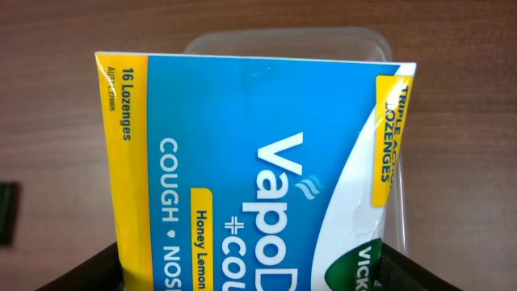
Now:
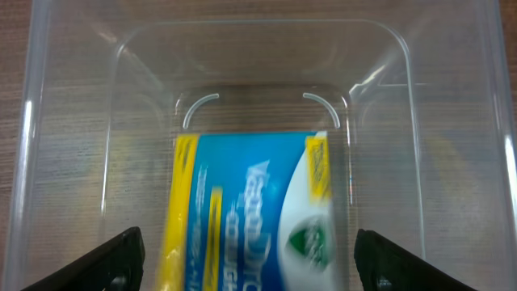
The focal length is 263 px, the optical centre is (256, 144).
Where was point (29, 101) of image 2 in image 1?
hidden
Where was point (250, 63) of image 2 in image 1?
hidden
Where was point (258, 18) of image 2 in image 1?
[282, 57]
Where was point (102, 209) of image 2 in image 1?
hidden
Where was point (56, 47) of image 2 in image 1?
hidden
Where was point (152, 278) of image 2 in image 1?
hidden
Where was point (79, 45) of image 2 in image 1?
hidden
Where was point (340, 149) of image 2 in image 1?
hidden
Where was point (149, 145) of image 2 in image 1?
hidden
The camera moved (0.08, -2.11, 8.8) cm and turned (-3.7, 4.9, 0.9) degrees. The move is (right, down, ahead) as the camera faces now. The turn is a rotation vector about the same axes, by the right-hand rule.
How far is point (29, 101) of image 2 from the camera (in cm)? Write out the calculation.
Match in image 1: hidden, so can't triangulate
Depth by eye ≈ 18.0 cm
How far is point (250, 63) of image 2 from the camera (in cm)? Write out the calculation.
Match in image 1: hidden, so can't triangulate
Depth by eye ≈ 17.9 cm
